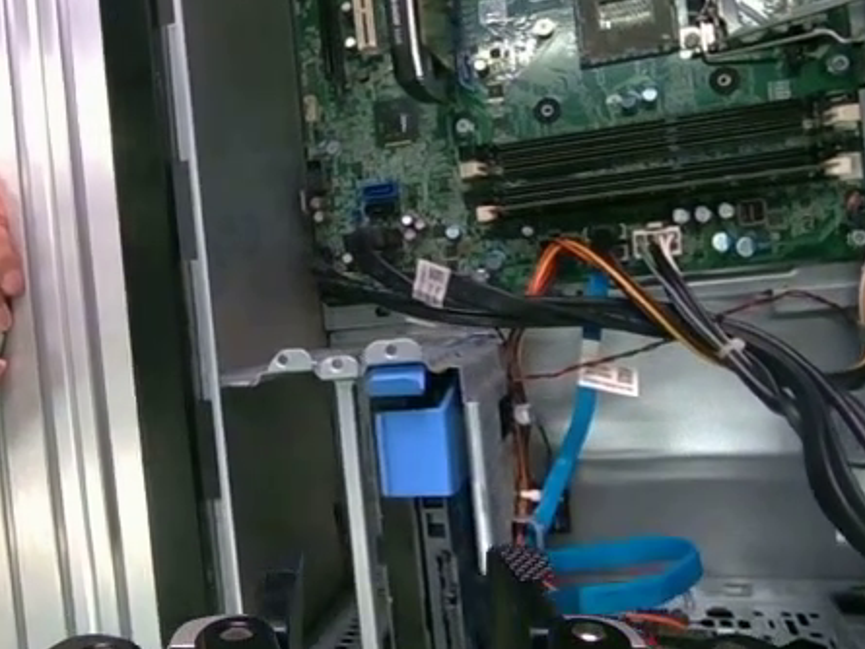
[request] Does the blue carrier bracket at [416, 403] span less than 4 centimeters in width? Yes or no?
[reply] Yes
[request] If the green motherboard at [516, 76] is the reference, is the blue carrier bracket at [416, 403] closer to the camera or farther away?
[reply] Closer
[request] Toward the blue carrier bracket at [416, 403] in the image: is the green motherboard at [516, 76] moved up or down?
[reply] Down
